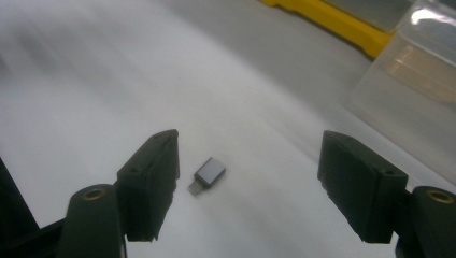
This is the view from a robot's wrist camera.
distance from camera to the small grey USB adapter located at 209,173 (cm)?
16.5 cm
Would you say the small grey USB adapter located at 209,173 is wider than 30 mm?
no
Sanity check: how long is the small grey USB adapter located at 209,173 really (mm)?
29 mm
